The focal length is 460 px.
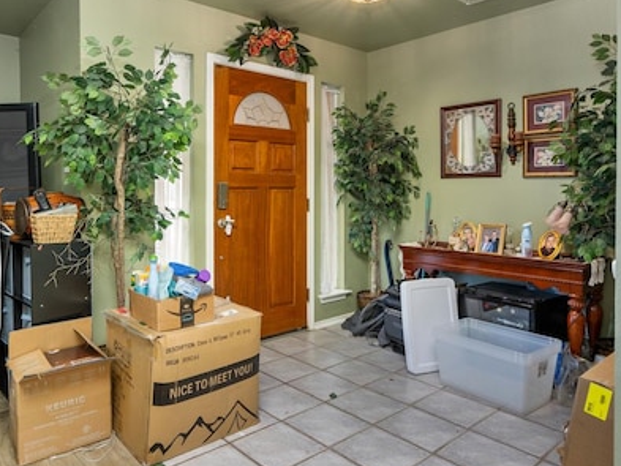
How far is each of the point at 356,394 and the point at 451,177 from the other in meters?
1.98

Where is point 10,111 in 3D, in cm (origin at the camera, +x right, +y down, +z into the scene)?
(-185, -75, 256)

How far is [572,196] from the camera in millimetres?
2743

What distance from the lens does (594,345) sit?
10.2 ft

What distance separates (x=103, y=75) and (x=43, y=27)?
1192 millimetres

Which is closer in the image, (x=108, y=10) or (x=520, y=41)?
(x=108, y=10)

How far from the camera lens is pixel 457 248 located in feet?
11.5

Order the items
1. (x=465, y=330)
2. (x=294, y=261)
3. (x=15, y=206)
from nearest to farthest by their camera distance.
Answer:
(x=15, y=206)
(x=465, y=330)
(x=294, y=261)

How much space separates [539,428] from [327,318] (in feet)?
6.13

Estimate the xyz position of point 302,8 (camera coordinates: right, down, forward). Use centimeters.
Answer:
(-6, -156, 309)

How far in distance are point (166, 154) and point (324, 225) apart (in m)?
1.90

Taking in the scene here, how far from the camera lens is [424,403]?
8.57ft

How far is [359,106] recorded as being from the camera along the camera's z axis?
419 centimetres

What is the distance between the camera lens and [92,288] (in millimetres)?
2566

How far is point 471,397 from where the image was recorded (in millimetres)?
2721

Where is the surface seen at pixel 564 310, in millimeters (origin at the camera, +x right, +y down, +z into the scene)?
(1648, 496, 3301)

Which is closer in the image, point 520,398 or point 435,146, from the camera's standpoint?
point 520,398

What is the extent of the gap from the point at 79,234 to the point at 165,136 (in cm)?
76

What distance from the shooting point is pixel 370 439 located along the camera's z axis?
2216mm

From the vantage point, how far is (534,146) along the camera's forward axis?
3.41m

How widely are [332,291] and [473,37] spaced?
2.34 meters

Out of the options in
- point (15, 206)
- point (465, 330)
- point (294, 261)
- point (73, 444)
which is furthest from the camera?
point (294, 261)

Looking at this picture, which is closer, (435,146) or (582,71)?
(582,71)
